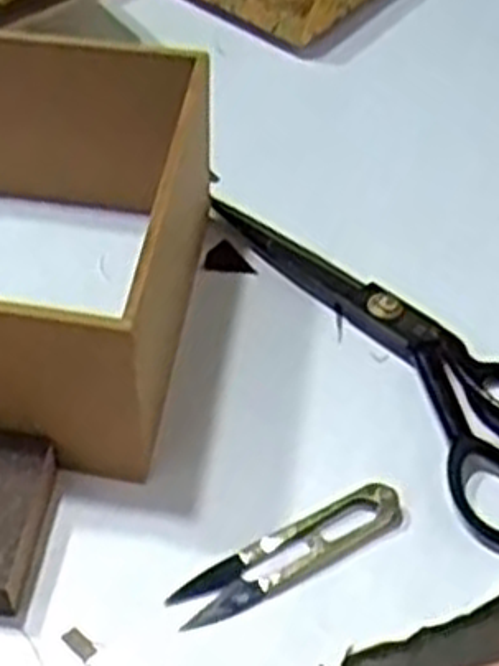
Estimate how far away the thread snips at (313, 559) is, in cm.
44.3
